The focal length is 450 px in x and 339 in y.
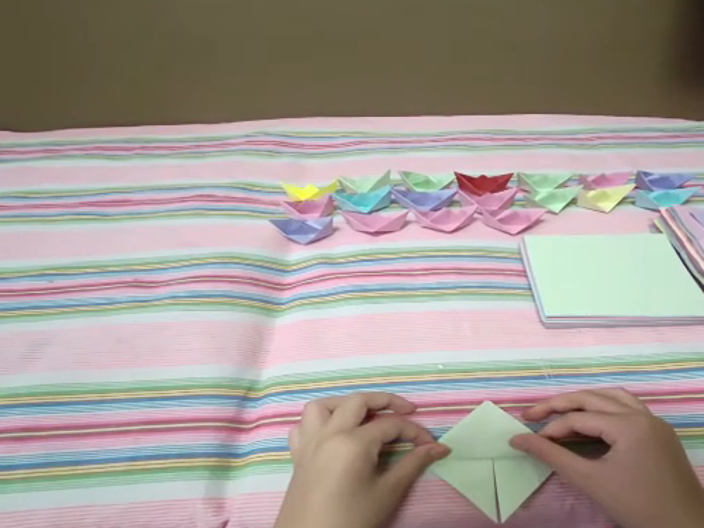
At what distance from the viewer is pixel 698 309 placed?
1.070 ft

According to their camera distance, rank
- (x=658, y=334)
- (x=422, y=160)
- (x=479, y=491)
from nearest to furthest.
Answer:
(x=479, y=491)
(x=658, y=334)
(x=422, y=160)

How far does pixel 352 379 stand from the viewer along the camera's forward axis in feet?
1.138

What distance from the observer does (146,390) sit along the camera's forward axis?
0.350 meters

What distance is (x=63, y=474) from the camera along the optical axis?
0.304 m

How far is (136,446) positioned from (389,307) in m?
0.223

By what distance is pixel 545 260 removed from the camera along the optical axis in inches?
15.86

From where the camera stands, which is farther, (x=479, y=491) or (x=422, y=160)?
(x=422, y=160)

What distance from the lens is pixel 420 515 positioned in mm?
256

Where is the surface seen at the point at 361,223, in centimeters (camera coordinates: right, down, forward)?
(1.3, -5.4, 47.9)

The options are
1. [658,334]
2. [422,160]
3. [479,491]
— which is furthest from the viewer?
[422,160]

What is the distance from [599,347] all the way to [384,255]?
22.8 centimetres

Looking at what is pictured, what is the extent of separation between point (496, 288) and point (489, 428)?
0.170m

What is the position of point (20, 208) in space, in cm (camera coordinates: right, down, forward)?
(-36.1, -7.7, 58.8)

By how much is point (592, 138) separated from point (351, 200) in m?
0.384

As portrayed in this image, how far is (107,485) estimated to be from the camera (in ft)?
0.973

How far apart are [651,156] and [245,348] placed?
22.87 inches

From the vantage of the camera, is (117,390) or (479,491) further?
(117,390)

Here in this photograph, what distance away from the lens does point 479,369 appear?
326 millimetres

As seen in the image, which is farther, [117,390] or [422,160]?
[422,160]

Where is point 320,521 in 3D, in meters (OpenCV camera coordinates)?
(-0.015, 0.168, 0.210)

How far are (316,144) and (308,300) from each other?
1.166ft

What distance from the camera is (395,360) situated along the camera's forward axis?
34.2 centimetres
